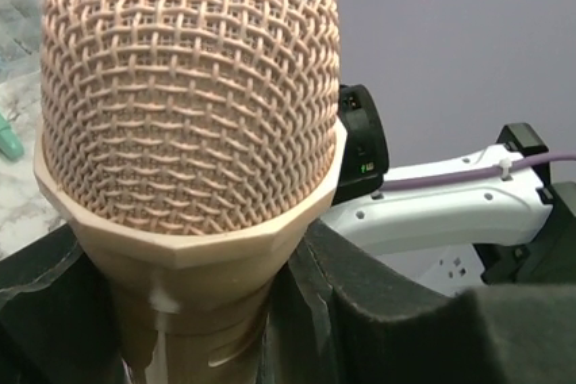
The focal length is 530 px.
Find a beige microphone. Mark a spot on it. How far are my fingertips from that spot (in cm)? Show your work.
Where the fingertips would meet: pixel (204, 196), depth ≈ 14.9 cm
Beige microphone: pixel (191, 142), depth ≈ 6.7 cm
Ahead = object depth - fingertip depth = 6.7 - 14.9 = -8.2 cm
Right of the fingertips ≈ 0.2 cm
Down from the fingertips ≈ -1.7 cm
Distance = √(ahead² + right² + down²) = √((-8.2)² + 0.2² + (-1.7)²) = 8.4 cm
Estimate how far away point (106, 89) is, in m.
0.07
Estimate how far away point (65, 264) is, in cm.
8.8
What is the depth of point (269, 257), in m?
0.08
